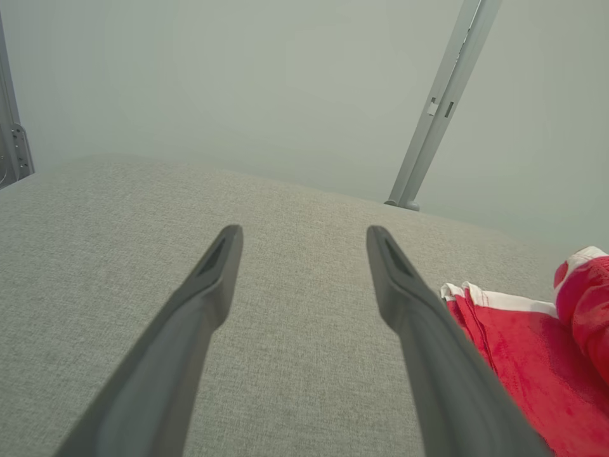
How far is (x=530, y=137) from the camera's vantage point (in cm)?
71.5

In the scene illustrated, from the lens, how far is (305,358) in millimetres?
219

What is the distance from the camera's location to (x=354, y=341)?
0.24 m

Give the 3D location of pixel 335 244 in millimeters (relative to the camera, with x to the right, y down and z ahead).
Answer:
(35, 17, 337)

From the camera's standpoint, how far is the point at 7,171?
30.31 inches

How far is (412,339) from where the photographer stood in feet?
0.24

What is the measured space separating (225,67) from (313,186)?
1.125 feet

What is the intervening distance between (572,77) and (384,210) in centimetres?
58.2

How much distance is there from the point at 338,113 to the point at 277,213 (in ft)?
1.41

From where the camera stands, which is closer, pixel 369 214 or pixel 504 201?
pixel 369 214

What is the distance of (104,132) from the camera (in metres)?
0.74

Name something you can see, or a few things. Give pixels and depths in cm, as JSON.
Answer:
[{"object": "garment", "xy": [523, 355], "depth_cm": 25.3}]

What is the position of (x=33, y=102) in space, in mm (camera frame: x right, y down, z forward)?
(-664, -308, 700)

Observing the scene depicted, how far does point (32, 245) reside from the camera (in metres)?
0.25

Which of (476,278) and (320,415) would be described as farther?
(476,278)

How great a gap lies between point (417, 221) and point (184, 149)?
589 mm

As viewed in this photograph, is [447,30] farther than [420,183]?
No

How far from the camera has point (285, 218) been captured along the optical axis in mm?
362
